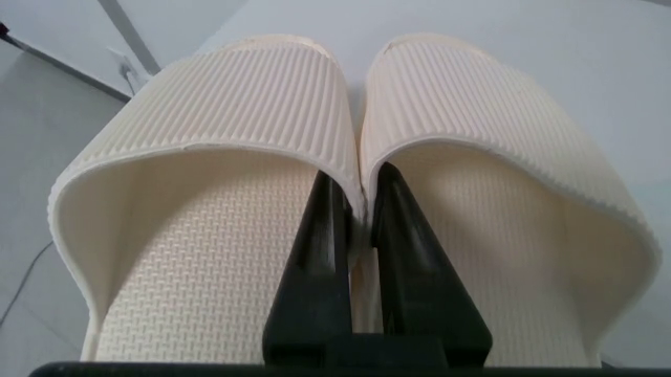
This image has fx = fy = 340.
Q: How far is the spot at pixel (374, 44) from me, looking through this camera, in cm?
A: approximately 34.0 cm
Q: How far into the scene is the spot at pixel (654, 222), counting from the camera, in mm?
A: approximately 234 mm
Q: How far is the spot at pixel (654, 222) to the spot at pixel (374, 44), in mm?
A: approximately 268 mm
